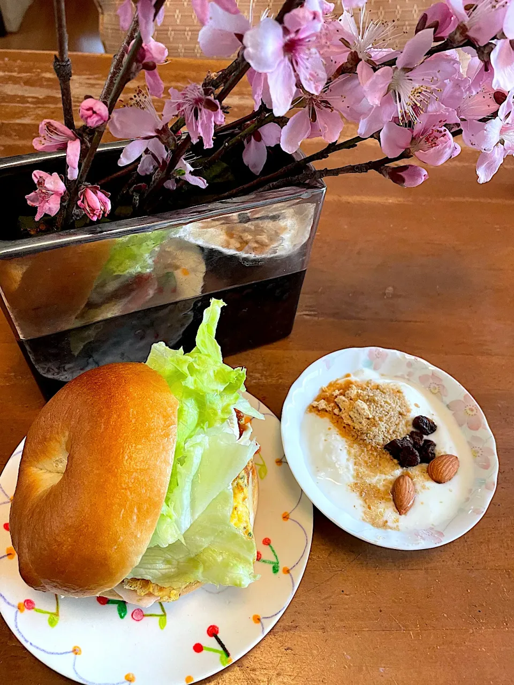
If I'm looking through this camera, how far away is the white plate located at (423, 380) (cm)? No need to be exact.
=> 44 cm
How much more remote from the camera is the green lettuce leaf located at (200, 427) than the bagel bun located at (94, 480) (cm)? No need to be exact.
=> 5 cm
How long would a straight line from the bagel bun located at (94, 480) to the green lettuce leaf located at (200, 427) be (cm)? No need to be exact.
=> 6 cm
